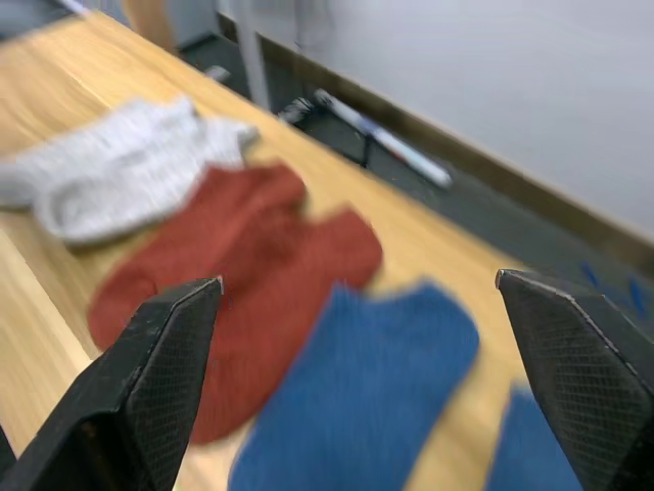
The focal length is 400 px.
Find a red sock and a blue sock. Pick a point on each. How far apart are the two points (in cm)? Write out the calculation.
Red sock: pixel (241, 230), depth: about 27.6 cm
Blue sock: pixel (348, 419), depth: about 20.9 cm
Offset in the image plane: about 12.3 cm
Depth offset = 27.6 - 20.9 = 6.7 cm
Distance = sqrt(offset in the image plane^2 + depth offset^2) = sqrt(12.3^2 + 6.7^2) = 14.0 cm
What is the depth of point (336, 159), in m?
0.334
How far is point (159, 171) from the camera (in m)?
0.329
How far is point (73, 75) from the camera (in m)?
0.437
